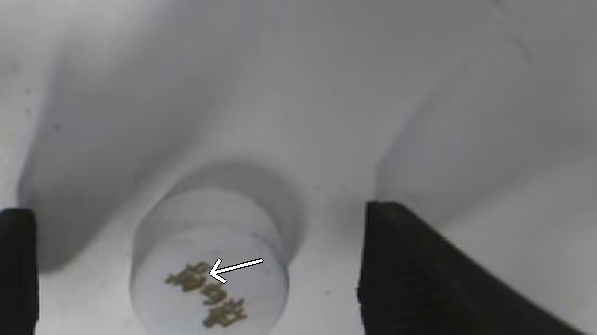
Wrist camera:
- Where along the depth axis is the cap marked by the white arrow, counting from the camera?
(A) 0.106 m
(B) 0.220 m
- (A)
